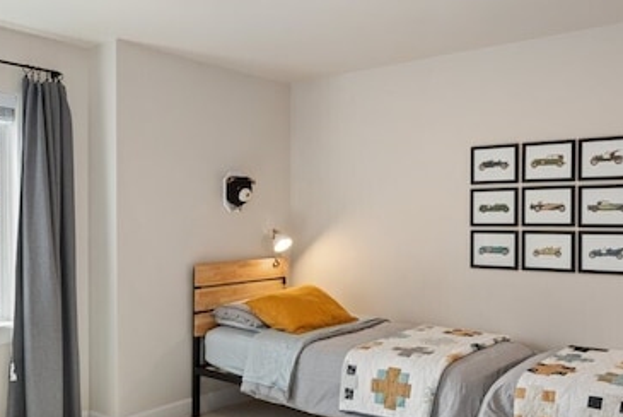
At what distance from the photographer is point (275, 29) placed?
366cm

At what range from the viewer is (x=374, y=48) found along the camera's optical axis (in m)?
4.13

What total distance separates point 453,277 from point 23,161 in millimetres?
2800

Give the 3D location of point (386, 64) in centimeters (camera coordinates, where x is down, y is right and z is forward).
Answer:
(-101, 52, 455)

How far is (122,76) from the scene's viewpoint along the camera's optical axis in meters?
3.81

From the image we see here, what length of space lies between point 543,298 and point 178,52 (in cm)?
275

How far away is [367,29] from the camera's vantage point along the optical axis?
372 centimetres

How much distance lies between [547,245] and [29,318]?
308 cm

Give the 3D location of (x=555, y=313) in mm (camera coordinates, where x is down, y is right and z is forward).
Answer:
(636, 1468, 3913)

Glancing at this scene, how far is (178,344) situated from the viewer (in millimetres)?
4125

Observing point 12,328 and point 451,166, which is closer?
point 12,328

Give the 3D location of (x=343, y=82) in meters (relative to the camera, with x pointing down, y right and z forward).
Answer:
(-0.94, 0.24, 4.82)

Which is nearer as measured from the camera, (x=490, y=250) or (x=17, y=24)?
(x=17, y=24)

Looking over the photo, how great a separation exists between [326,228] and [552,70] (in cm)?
191

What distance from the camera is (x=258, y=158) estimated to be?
4.80 m

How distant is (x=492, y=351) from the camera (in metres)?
3.53

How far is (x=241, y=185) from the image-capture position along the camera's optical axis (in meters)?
4.54

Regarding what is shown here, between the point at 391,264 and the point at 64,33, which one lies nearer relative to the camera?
the point at 64,33

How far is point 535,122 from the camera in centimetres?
401

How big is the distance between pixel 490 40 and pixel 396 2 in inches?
39.1

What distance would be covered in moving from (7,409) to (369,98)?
3131 mm
